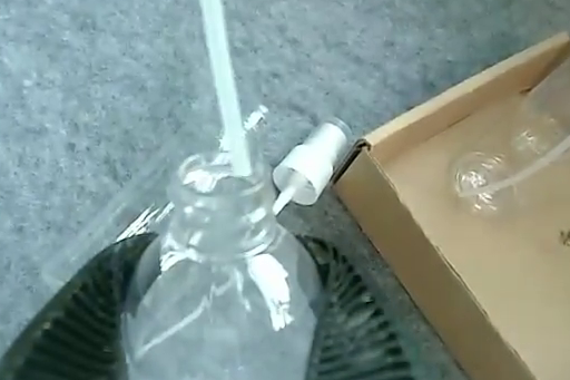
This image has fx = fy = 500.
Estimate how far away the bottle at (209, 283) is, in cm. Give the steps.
Physical size: about 3.9 cm
Edge pixels: (131, 283), (320, 283)
Apparent size = 320 - 131 = 189 px
Distance from the camera = focal length * physical size / apparent size = 500 * 3.9 / 189 = 10.3 cm
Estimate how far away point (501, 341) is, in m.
0.177
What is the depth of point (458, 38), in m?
0.306
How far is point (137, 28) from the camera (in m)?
0.264
